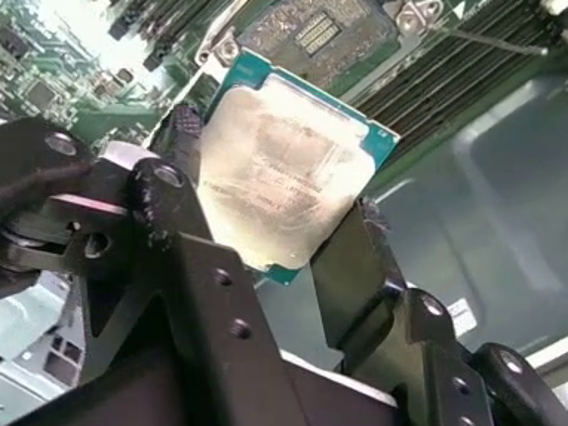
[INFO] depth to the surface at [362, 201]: 15.2 centimetres
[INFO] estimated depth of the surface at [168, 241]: 9.0 centimetres
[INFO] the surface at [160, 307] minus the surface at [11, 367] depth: -19.7 centimetres
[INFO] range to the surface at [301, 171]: 14.4 centimetres
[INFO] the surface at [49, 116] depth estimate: 29.6 centimetres
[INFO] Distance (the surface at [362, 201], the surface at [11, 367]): 22.1 centimetres
